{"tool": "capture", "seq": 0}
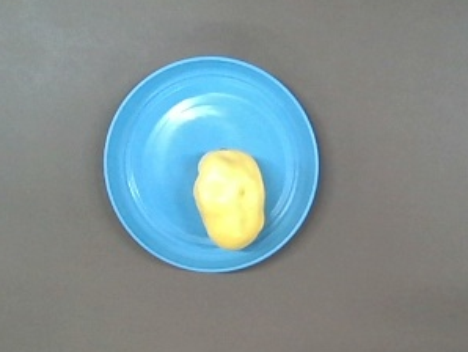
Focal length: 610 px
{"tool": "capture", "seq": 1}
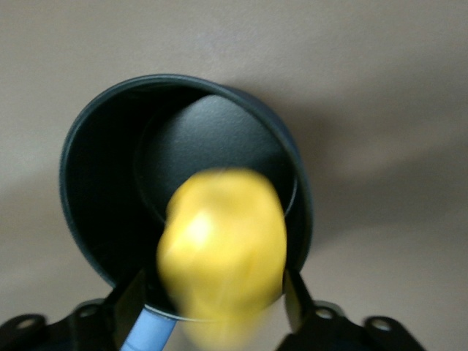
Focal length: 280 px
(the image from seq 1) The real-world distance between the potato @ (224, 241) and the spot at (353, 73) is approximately 6.3 inches.
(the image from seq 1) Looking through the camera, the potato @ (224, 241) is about 5.8 inches away.
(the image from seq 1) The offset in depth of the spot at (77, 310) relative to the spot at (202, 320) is -1.9 inches.
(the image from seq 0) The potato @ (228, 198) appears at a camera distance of 21.2 inches.
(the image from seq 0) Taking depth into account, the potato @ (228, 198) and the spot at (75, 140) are 6.7 inches apart.
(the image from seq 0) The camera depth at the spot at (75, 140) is 23.7 inches.
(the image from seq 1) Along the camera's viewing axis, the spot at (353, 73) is 8.3 inches out.
